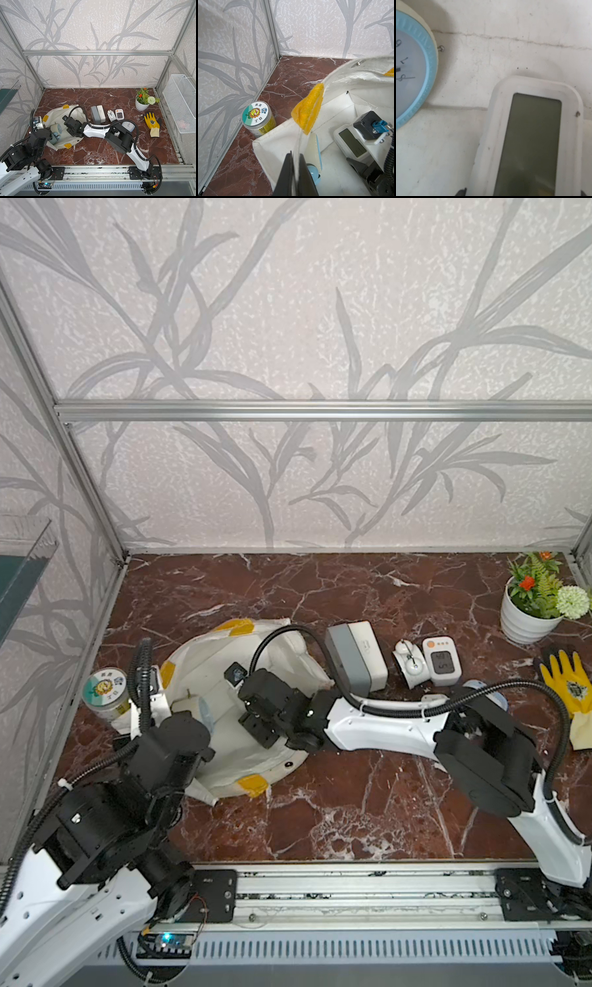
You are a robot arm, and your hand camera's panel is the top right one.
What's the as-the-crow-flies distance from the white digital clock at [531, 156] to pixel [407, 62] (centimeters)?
8.6 centimeters
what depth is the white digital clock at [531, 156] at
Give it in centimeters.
8.5 centimeters
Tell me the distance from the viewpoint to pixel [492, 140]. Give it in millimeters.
90 millimeters
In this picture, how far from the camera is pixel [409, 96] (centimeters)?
12.2 centimeters
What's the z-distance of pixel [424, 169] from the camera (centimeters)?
11.9 centimeters
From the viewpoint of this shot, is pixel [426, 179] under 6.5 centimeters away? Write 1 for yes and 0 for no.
0
